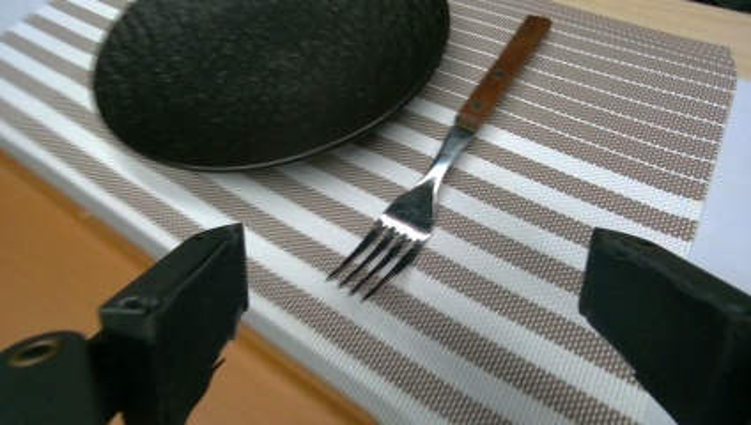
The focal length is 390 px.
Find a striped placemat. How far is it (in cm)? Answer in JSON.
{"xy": [470, 347], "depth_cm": 15.1}
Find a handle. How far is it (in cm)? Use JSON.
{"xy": [480, 103], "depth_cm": 19.8}
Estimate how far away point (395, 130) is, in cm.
20.8
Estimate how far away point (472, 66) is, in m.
0.227
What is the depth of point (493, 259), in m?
0.168
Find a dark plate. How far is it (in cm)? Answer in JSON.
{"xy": [241, 84], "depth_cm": 22.3}
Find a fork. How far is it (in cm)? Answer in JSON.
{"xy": [399, 232], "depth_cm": 17.7}
